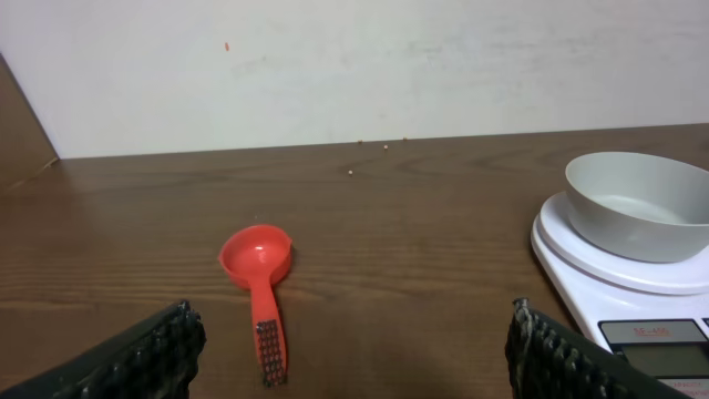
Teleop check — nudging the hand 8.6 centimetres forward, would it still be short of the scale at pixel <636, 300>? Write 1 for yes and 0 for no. 1
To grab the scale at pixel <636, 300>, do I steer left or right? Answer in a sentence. In this image, the scale at pixel <636, 300> sits on the gripper's right.
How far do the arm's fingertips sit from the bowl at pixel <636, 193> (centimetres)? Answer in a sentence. Right now, the bowl at pixel <636, 193> is 36.0 centimetres from the gripper tips.
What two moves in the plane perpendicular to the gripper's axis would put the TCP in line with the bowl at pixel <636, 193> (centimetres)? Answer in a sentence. In the gripper's frame, pointing the fingers straight at the bowl at pixel <636, 193> calls for a shift of 26.3 centimetres to the right and 7.0 centimetres down.
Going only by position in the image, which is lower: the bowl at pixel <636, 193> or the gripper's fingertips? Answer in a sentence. The gripper's fingertips are lower in the image.
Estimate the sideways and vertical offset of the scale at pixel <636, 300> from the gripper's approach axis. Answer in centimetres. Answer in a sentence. The in-plane displacement from the gripper axis to the scale at pixel <636, 300> amounts to 20.8 centimetres to the right and 11.2 centimetres down.
